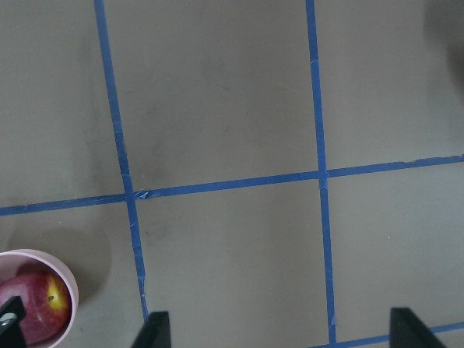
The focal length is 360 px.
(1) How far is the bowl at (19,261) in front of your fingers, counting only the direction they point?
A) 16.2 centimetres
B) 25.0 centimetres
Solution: B)
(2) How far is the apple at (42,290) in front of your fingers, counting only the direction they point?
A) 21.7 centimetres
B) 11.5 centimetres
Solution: A)
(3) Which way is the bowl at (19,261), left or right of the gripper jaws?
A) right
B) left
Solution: B)
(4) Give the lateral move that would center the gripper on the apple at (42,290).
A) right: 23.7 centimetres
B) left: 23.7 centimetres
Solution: B)
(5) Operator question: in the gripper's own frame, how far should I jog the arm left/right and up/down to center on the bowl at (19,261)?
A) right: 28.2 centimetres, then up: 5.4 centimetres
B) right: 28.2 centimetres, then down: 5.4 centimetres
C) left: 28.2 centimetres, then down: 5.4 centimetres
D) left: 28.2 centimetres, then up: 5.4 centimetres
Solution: C)
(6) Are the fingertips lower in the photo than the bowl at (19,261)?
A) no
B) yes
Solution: B)
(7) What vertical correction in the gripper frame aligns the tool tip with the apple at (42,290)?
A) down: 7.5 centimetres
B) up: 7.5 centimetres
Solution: A)
